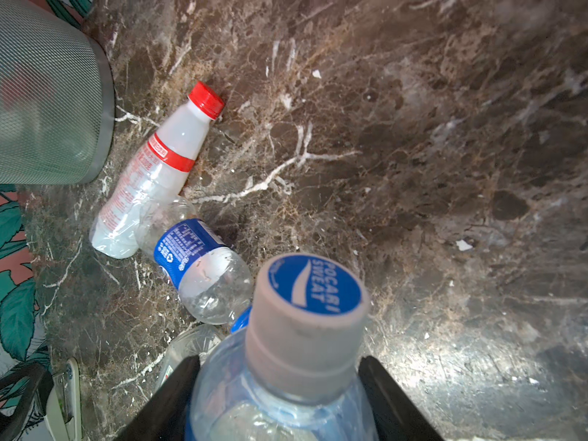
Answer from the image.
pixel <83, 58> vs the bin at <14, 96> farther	pixel <83, 58>
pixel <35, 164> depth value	29.4 cm
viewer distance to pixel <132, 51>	31.7 cm
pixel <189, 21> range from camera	26.8 cm
